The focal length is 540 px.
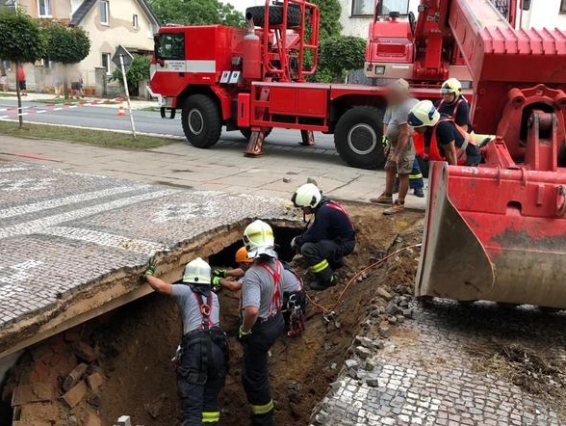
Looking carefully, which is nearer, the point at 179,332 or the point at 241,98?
the point at 179,332

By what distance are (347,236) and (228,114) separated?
265 inches

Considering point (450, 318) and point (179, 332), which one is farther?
point (179, 332)

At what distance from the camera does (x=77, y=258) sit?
4.80 m

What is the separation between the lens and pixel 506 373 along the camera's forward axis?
364 centimetres

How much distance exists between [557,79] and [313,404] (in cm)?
329

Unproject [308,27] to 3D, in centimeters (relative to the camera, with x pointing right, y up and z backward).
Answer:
(87, 634, -1853)

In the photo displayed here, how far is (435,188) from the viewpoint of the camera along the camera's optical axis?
4.17m

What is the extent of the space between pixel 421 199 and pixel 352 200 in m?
1.02

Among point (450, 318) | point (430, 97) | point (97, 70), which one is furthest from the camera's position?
point (97, 70)

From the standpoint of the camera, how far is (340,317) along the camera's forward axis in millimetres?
5531

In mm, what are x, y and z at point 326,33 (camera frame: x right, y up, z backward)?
(1949, 8002, -24130)

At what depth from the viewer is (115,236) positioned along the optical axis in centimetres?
549

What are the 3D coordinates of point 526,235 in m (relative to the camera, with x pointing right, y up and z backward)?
(1.68, -0.16, -3.77)

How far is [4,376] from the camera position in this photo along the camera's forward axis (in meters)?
4.41

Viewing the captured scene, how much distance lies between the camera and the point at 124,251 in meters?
5.06

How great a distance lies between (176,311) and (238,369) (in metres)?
0.94

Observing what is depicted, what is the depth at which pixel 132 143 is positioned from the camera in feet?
41.5

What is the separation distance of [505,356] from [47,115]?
739 inches

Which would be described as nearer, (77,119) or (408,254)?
(408,254)

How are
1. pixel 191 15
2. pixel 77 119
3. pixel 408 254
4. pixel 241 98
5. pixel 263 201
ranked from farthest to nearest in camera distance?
pixel 191 15 > pixel 77 119 > pixel 241 98 > pixel 263 201 > pixel 408 254

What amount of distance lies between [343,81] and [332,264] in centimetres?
1912

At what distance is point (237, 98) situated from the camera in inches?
465
